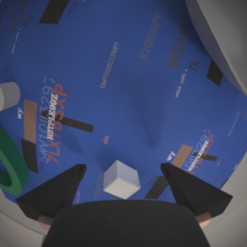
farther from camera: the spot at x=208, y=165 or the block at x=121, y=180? spot at x=208, y=165
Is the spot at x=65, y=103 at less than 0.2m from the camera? yep
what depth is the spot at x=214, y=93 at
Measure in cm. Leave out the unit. 10.3
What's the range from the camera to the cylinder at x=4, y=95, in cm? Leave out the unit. 6.9
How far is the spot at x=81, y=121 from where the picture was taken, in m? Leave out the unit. 0.105
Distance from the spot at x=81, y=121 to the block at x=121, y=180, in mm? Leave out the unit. 62
